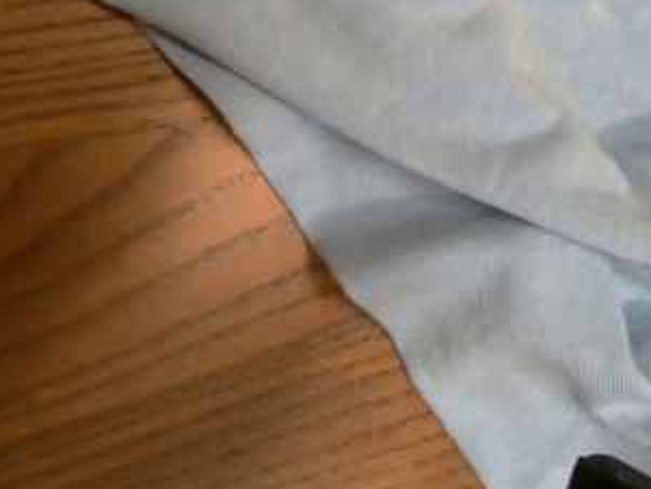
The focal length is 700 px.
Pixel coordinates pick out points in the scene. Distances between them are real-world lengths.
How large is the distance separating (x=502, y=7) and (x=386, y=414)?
11.5 cm

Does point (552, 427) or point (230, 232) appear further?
point (552, 427)

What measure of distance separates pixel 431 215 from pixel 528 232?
0.026 m

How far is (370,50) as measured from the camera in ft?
0.616

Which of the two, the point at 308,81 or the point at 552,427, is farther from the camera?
the point at 552,427

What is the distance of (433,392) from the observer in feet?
0.663

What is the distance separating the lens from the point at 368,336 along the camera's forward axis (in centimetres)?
19.6

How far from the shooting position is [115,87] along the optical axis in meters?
0.173

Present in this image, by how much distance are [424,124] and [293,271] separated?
53mm

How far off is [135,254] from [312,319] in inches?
1.99

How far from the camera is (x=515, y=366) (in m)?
0.201

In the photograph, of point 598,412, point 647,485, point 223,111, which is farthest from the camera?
point 598,412

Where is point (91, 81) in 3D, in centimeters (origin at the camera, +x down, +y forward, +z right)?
(-4.1, 17.1, -5.9)

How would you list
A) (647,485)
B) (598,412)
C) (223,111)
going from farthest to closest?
(598,412) > (223,111) > (647,485)

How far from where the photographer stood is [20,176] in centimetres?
16.9

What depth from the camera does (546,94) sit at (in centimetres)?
19.5

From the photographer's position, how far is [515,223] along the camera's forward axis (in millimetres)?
196

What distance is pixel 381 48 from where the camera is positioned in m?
0.188

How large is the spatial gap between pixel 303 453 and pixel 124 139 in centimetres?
9.8

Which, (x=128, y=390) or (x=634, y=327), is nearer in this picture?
(x=128, y=390)

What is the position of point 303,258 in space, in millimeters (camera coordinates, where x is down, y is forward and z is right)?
(4, 189, -6)

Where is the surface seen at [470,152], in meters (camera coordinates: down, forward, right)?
(-0.025, 0.195, 0.038)

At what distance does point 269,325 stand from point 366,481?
5.3 cm
